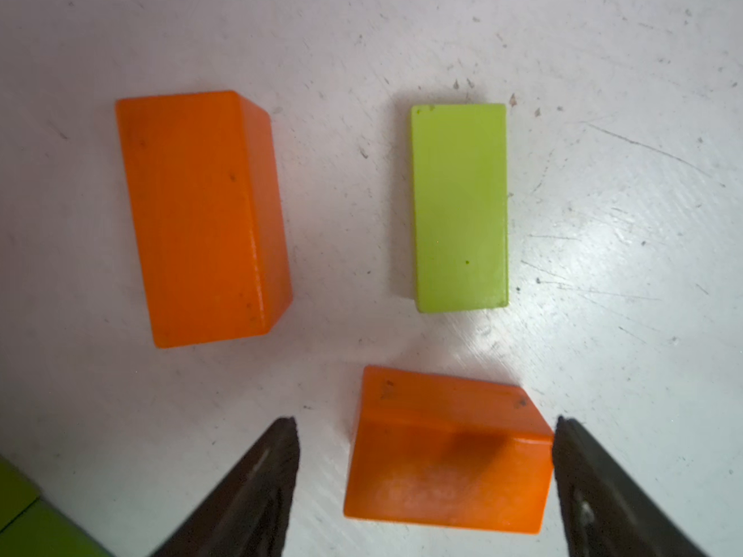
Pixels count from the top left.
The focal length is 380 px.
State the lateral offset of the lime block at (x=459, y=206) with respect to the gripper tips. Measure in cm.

right 1.2 cm

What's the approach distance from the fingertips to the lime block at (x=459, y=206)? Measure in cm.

4.5 cm

